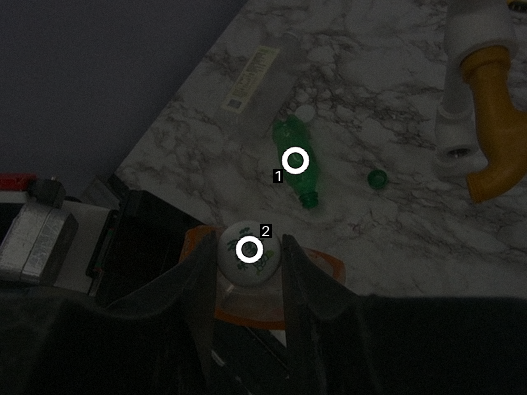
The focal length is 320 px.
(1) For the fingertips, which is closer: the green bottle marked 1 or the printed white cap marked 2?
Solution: printed white cap
